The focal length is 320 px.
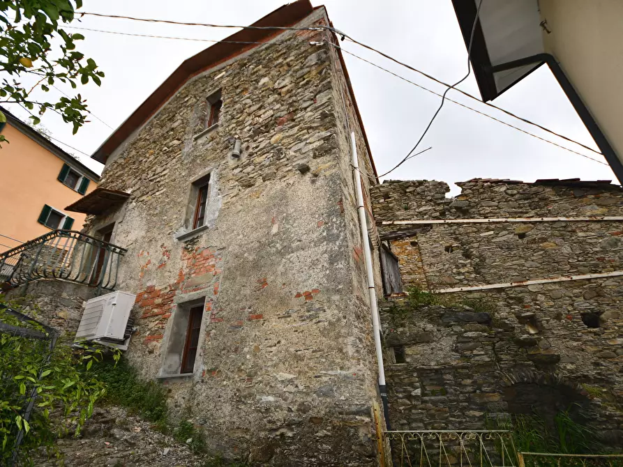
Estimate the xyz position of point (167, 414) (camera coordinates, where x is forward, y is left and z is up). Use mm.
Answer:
(4379, 1952, -2459)

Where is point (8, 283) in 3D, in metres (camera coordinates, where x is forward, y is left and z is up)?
(6.19, 5.82, -0.96)

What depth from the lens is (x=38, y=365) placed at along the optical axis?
92.0 inches

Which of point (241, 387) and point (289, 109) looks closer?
point (241, 387)

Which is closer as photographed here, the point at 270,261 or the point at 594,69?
the point at 594,69

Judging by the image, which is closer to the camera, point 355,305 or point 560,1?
point 560,1

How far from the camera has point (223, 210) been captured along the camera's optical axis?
5586 millimetres

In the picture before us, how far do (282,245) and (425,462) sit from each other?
3.20 m

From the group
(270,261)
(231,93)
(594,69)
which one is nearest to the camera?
(594,69)

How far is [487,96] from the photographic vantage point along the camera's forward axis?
10.4 feet

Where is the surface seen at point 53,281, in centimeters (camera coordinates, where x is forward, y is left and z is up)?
(565, 453, -85)

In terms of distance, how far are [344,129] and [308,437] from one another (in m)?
4.69

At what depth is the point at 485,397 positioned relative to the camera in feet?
13.7

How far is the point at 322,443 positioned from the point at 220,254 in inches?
119

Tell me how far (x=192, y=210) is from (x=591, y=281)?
727 cm

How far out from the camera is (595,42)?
1.86 metres

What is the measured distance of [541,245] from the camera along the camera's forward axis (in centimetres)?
605

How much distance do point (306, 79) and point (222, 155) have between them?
6.95 feet

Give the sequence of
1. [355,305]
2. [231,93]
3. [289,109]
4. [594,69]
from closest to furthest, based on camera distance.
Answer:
[594,69], [355,305], [289,109], [231,93]

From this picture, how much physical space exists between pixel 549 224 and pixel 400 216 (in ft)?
9.09

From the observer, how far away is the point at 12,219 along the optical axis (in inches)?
471

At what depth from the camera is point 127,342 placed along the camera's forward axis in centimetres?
551

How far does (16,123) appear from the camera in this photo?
12.8 m
